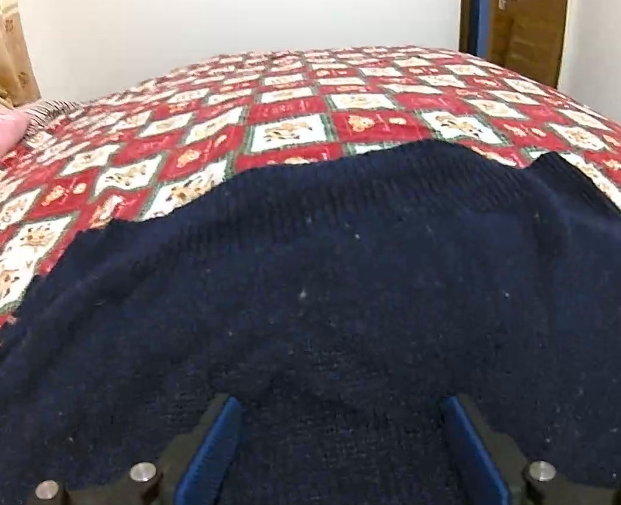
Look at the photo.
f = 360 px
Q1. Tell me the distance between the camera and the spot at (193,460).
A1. 7.3 cm

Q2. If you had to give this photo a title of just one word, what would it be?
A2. Bedroom

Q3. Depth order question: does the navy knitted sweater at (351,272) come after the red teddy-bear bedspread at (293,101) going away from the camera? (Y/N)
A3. N

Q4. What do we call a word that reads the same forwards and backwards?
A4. A word that reads the same in both directions is called a palindrome.

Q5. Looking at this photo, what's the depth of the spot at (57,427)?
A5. 10.4 cm

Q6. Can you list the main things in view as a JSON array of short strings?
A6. ["dark knitted garment", "patterned bedspread", "gripper fingers", "white wall", "brown wooden door or panel"]

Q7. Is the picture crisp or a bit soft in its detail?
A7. A bit soft

